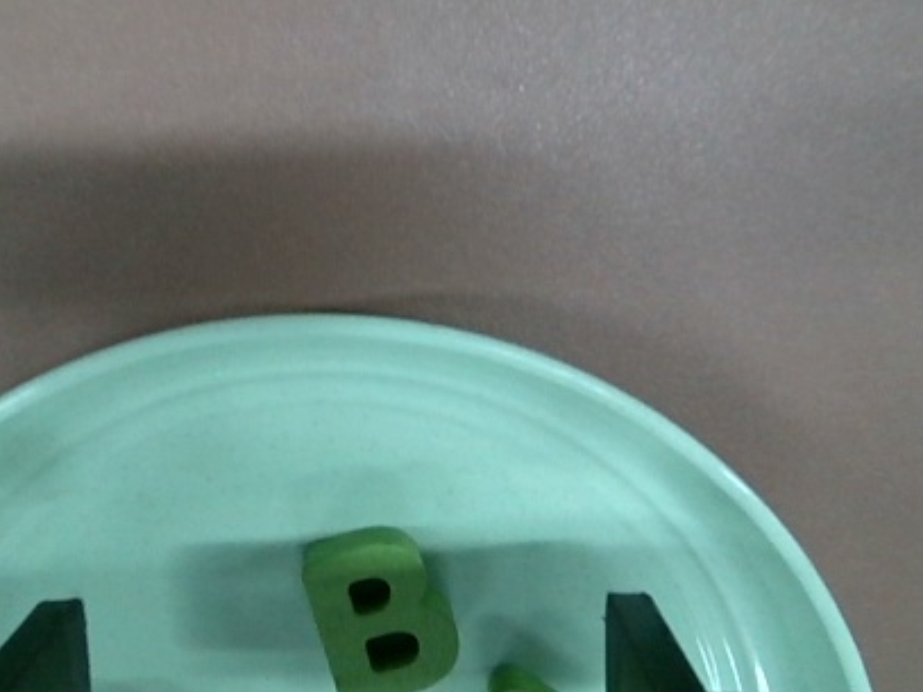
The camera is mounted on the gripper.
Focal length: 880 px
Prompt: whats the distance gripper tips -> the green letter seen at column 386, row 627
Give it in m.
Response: The fingertips are 0.009m from the green letter seen at column 386, row 627.

